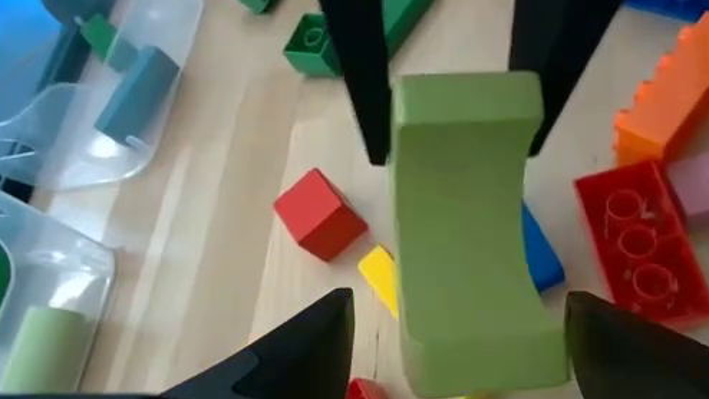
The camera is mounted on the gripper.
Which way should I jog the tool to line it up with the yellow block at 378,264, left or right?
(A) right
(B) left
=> B
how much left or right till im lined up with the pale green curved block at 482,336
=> right: 0.4 centimetres
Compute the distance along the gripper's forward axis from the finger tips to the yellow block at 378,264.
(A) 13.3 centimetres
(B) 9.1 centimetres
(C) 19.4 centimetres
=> B
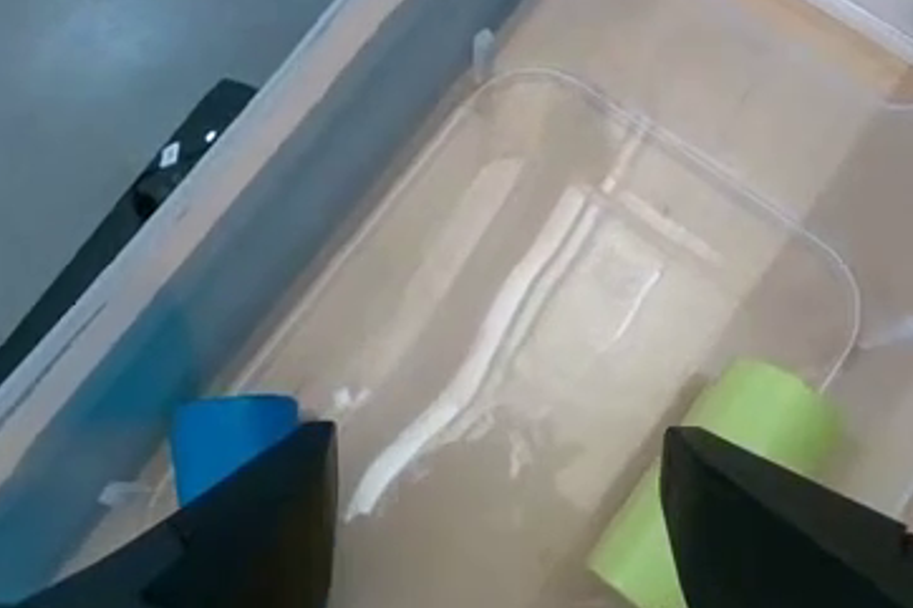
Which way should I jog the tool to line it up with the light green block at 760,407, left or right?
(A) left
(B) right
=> B
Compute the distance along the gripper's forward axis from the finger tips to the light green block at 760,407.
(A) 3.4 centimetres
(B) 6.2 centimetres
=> B
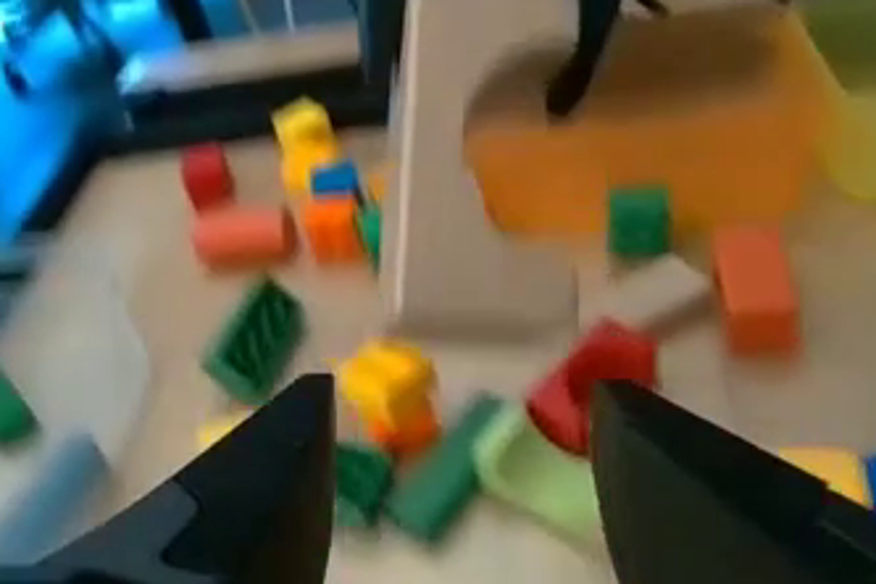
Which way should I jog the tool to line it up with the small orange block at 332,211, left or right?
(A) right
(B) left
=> B
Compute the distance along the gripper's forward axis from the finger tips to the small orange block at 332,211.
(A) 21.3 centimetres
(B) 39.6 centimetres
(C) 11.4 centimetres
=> B
